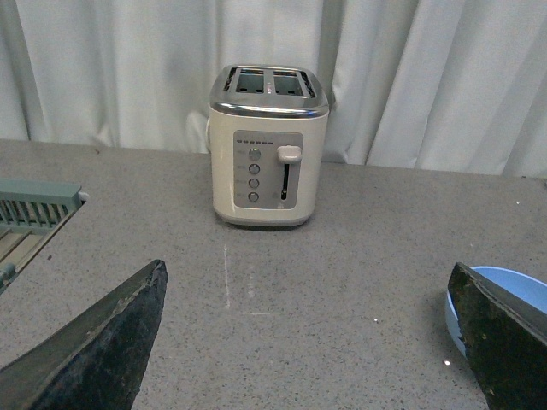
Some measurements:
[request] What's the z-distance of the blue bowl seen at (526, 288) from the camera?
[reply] approx. 37.1cm
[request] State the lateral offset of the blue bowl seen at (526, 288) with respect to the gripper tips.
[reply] right 26.9cm
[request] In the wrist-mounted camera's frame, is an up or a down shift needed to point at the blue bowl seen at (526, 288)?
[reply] down
